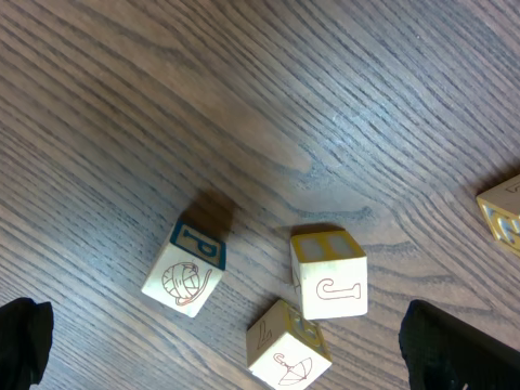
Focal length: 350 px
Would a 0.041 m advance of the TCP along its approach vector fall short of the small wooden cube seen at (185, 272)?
Yes
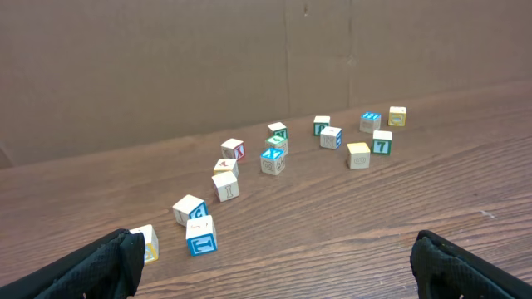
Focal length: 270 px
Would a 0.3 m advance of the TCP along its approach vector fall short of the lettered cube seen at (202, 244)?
No
